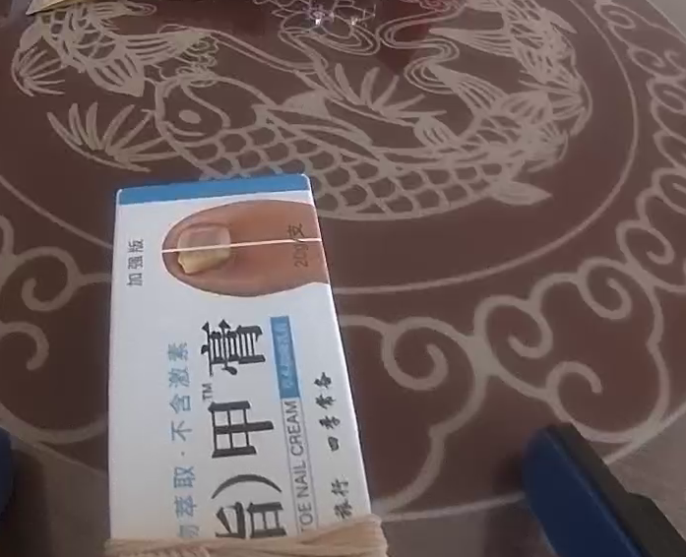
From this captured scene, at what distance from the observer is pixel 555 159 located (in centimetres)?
16.8

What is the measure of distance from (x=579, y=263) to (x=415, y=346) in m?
0.052

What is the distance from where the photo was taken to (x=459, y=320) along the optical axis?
0.135 m

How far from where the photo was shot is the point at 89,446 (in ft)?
0.359

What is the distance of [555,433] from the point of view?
0.348 feet

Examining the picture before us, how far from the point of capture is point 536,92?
0.185 m

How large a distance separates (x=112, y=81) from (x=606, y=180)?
0.498ft

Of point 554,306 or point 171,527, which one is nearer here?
point 171,527

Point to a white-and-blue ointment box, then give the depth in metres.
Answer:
[255, 523], 0.083 metres

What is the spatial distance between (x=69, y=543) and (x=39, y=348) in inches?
1.72

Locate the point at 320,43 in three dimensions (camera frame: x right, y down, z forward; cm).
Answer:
(-0.6, -7.6, 18.7)

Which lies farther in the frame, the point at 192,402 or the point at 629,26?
the point at 629,26

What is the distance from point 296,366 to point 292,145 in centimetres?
7.9

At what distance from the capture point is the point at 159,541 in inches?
3.11

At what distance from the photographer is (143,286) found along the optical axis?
0.341 feet

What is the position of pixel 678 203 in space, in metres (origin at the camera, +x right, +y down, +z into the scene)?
(0.104, -0.022, 0.166)

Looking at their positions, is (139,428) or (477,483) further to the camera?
(477,483)

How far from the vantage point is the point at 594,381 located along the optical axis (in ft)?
0.426
